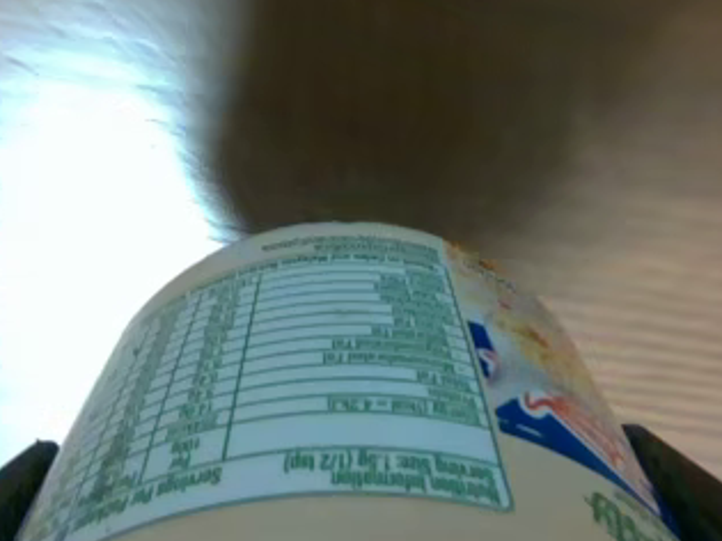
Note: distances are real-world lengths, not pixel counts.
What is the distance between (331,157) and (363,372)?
0.064m

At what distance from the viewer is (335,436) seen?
63 mm

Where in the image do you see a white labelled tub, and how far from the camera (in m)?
(333, 418), 0.065 m

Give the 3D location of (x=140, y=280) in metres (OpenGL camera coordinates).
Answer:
(-0.041, -0.002, -0.136)

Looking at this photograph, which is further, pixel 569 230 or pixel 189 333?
pixel 569 230

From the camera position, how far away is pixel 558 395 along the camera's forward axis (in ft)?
0.252

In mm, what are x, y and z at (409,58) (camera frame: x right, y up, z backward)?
(8, 34, -119)

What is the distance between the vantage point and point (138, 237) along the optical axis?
0.433 ft

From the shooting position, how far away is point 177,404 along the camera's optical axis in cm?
7.0

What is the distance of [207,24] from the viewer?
0.114 meters

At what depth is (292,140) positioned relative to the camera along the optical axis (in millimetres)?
125

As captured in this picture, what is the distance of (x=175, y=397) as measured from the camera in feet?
0.235

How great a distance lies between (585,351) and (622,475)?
80 mm

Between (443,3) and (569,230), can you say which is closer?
(443,3)

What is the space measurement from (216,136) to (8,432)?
0.080 m

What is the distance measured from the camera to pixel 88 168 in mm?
125

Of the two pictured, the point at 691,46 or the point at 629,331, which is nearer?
the point at 691,46

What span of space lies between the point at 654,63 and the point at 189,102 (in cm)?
7.6
